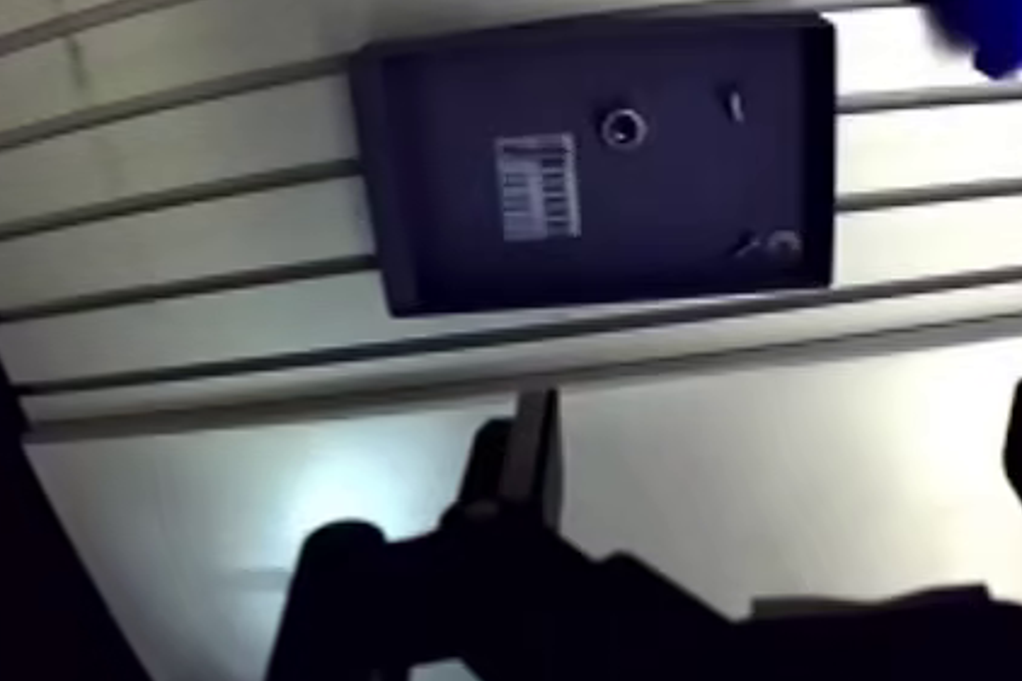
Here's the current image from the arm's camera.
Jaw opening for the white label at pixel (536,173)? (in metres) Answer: 0.04
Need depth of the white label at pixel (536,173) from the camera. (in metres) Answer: 0.43
